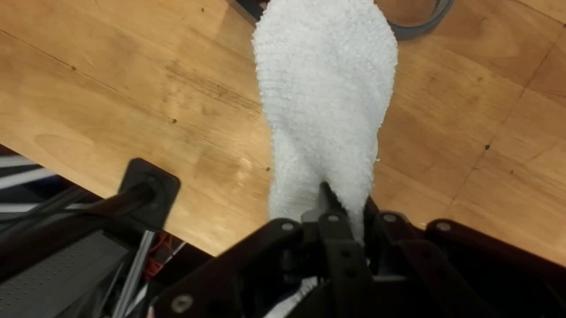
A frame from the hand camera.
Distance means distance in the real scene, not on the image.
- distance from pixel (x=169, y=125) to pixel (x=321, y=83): 32.1 centimetres
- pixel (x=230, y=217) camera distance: 44.3 centimetres
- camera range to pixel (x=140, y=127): 43.7 centimetres
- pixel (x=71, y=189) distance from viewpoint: 109.6 centimetres
